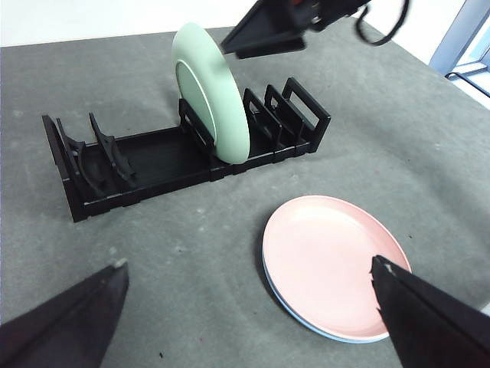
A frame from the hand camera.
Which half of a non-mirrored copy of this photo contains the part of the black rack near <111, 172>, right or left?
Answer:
left
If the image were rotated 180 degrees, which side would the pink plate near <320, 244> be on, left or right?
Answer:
left
